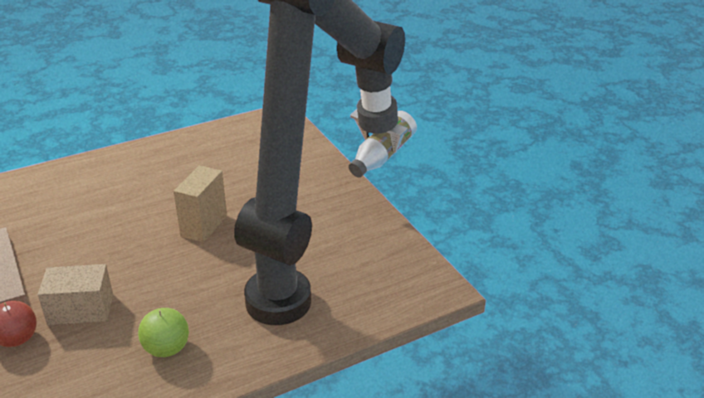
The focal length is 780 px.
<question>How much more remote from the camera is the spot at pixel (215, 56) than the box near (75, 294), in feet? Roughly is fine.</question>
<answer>7</answer>
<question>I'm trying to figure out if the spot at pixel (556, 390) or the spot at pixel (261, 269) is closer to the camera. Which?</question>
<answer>spot at pixel (261, 269)</answer>
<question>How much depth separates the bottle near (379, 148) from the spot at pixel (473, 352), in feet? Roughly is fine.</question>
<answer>2</answer>
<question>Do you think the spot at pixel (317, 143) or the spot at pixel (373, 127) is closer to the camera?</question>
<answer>spot at pixel (373, 127)</answer>
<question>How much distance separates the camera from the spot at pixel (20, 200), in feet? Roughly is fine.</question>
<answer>5</answer>
